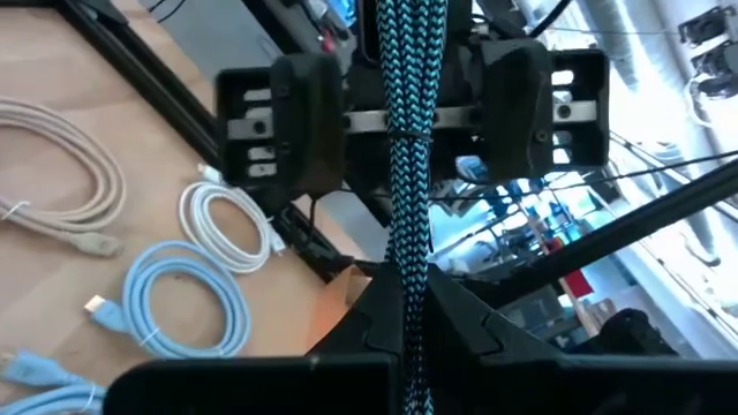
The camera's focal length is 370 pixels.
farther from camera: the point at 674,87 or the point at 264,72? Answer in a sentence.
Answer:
Of the two, the point at 674,87 and the point at 264,72, the farther is the point at 674,87.
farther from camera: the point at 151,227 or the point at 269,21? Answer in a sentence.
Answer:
Of the two, the point at 151,227 and the point at 269,21, the farther is the point at 269,21.
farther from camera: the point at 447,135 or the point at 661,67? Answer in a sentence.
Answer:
Of the two, the point at 447,135 and the point at 661,67, the farther is the point at 661,67.
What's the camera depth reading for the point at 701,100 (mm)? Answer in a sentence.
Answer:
The distance from the camera to the point at 701,100 is 3227 millimeters.
